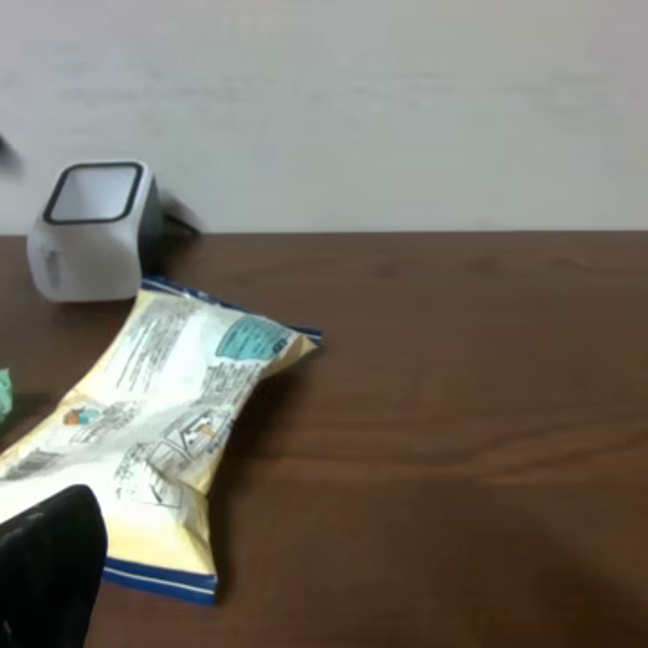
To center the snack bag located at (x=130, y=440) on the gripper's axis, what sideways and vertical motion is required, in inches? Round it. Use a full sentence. The in-plane displacement from the gripper axis to the snack bag located at (x=130, y=440) amounts to 5 inches to the left and 4 inches down.
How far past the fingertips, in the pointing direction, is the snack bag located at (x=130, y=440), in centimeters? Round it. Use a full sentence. For the fingertips to be even with the snack bag located at (x=130, y=440), the arm must advance 16 centimeters.
